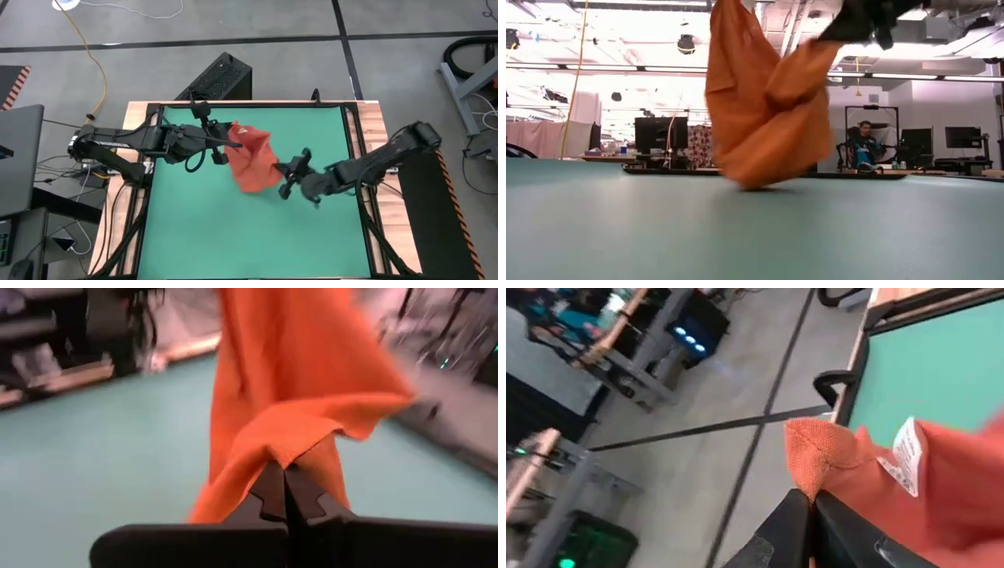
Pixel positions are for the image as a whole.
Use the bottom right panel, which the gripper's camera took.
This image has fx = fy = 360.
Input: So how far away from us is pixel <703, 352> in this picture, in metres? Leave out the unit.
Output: 3.615
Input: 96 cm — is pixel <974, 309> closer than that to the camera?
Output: Yes.
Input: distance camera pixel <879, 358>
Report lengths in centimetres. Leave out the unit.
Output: 65.3
